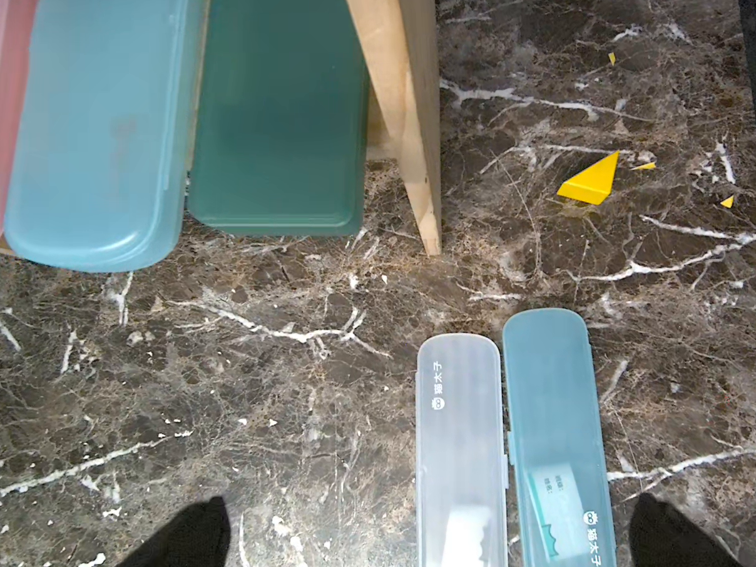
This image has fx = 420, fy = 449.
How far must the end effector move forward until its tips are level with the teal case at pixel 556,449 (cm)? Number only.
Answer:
19.6
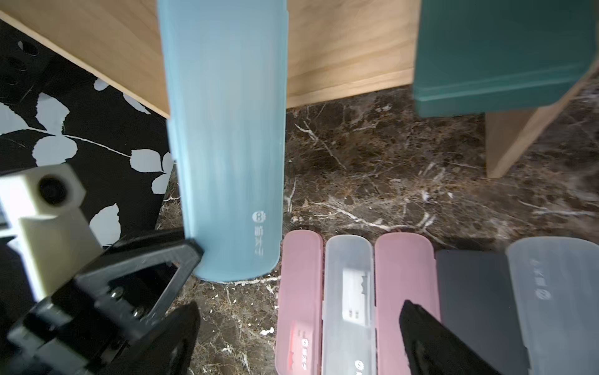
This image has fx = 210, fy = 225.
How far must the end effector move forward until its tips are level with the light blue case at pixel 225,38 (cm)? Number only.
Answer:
8.8
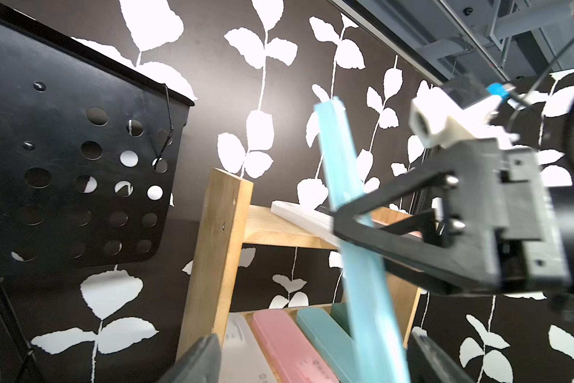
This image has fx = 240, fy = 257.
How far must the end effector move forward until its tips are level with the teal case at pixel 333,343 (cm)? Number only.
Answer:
23.0
